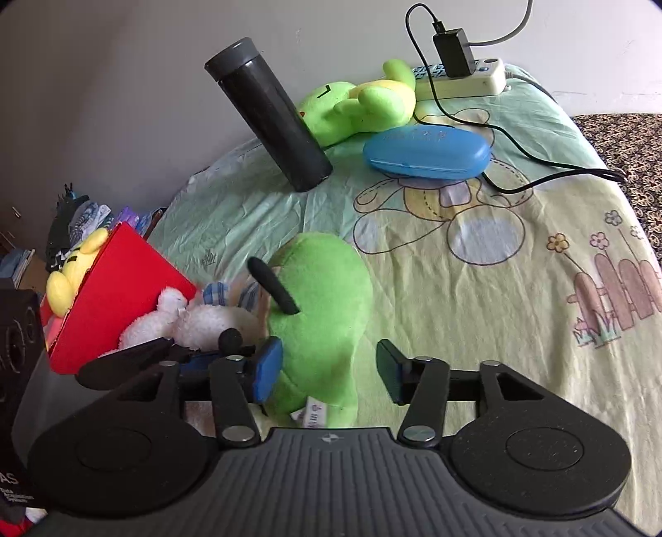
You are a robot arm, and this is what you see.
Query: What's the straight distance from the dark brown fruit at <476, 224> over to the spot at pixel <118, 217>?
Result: There isn't a dark brown fruit in this view.
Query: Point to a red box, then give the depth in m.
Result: <116, 298>, 0.256 m
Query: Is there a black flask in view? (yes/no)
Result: yes
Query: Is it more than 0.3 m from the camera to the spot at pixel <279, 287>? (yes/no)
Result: no
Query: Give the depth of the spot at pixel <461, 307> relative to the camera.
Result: It's roughly 0.197 m from the lens.
